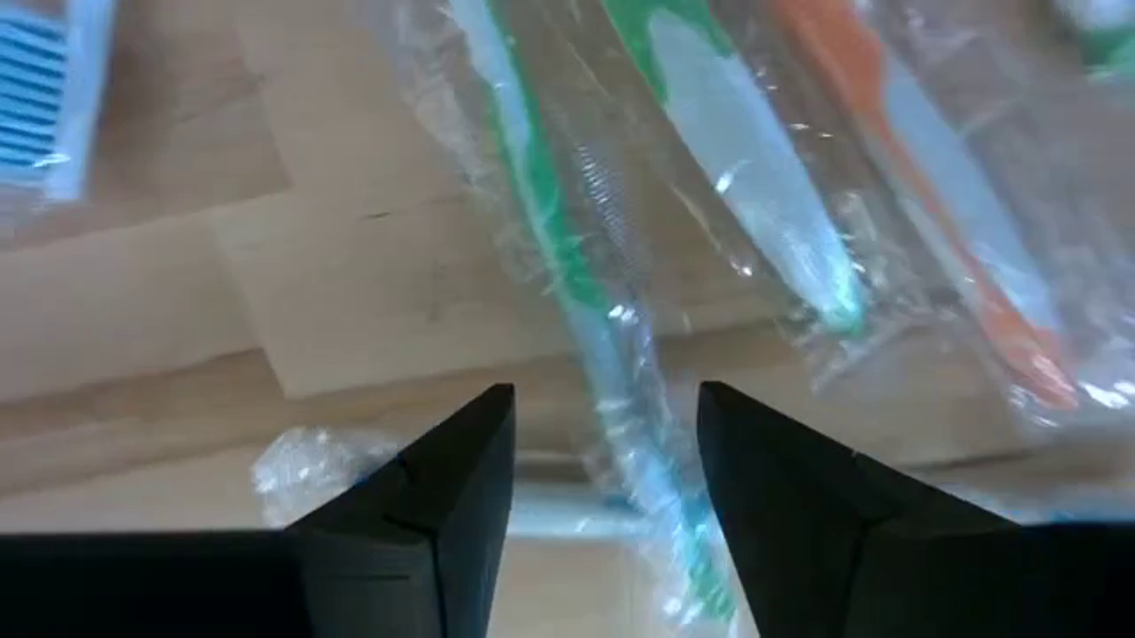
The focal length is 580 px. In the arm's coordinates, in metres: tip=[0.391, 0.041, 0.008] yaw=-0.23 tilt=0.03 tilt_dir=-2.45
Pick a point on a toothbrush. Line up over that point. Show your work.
Toothbrush: at (915, 147)
Spot straight below the gripper: (615, 379)
Offset right in the image ≈ 0.051 m
Offset up in the image ≈ 0.047 m
Image right, in the arm's axes = (cos(yaw), sin(yaw)) = (cos(-0.23), sin(-0.23)) = (0.974, -0.228)
Image up, in the arm's axes = (-sin(yaw), cos(yaw)) = (0.228, 0.974)
Move = offset right × image right + offset up × image up = 0.051 × (0.974, -0.228) + 0.047 × (0.228, 0.974) = (0.060, 0.034) m
New position = tip + move = (0.391, 0.041) + (0.060, 0.034) = (0.451, 0.075) m
Distance to move = √(0.060² + 0.034²) = 0.069 m
Lined up already (within 0.02 m)? 0.069 ≥ 0.02, so no
